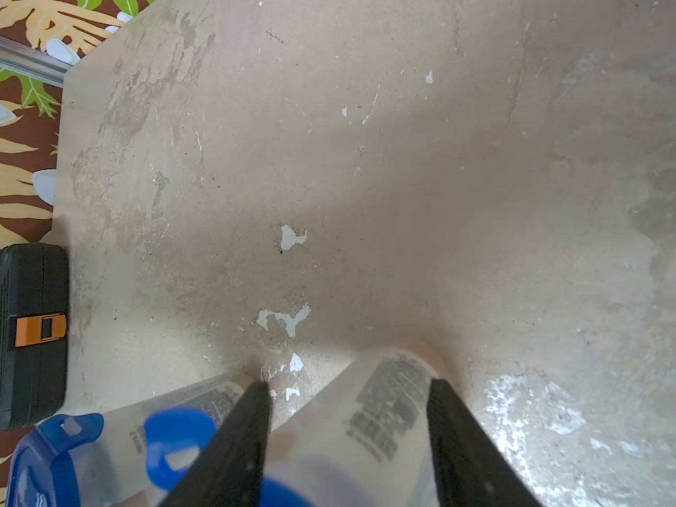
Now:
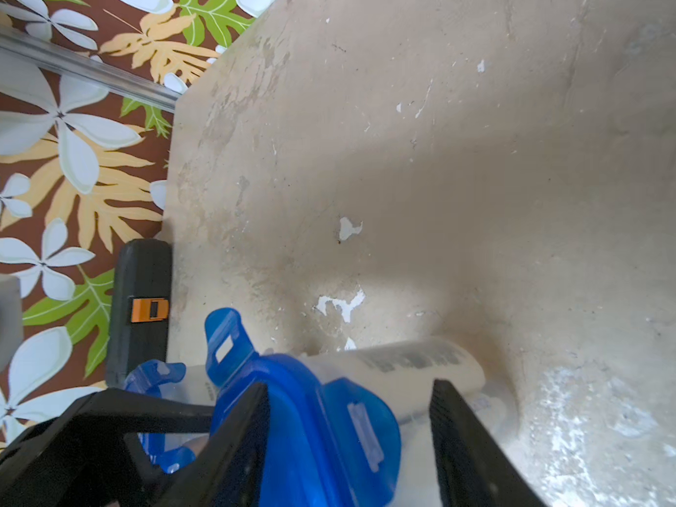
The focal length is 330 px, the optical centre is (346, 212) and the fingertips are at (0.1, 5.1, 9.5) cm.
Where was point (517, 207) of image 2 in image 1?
[466, 223]
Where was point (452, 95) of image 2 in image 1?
[400, 105]
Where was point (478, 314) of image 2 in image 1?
[429, 327]
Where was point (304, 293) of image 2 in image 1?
[241, 306]
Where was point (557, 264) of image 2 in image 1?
[502, 279]
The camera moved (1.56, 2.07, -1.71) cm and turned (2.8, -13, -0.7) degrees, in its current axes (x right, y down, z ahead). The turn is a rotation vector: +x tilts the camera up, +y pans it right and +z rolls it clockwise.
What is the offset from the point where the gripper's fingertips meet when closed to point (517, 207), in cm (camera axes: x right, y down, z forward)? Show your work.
In image 1: (466, 223)
Lens distortion: small
With the camera's turn undone = (466, 223) rotated by (-2.8, 13, 0.7) degrees = (560, 244)
Disparity in x = 560 - 517 = 43 px
Pixels from centre = 560 - 346 = 214 px
Depth = (focal length * move right - pixels from centre * move ahead) / disparity = (330 * 1.56 - 214 * (-1.71)) / 43 = (514.8 - (-365.94)) / 43 = 880.74 / 43 = 20.5 cm
Right of the camera = (x - centre x) * depth / focal length = (517 - 346) * 20.5 / 330 = 10.6 cm
Down from the camera = (y - centre y) * depth / focal length = (207 - 212) * 20.5 / 330 = -0.3 cm
Offset = (right, down, depth) - fingertips = (10.6, -0.3, 20.5) - (0.1, 5.1, 9.5) = (10.5, -5.4, 11.0) cm
If I closed now, would that point be between the fingertips? no
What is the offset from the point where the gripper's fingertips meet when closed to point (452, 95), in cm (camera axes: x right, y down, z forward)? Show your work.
In image 1: (400, 105)
Lens distortion: small
With the camera's turn undone = (400, 105) rotated by (-2.8, 13, 0.7) degrees = (481, 117)
Disparity in x = 481 - 452 = 29 px
Pixels from centre = 481 - 346 = 135 px
Depth = (focal length * move right - pixels from centre * move ahead) / disparity = (330 * 1.56 - 135 * (-1.71)) / 29 = (514.8 - (-230.85)) / 29 = 745.65 / 29 = 25.7 cm
Right of the camera ≈ 8.3 cm
Down from the camera ≈ -8.5 cm
Offset = (right, down, depth) - fingertips = (8.3, -8.5, 25.7) - (0.1, 5.1, 9.5) = (8.2, -13.6, 16.2) cm
If I closed now, would that point be between the fingertips? no
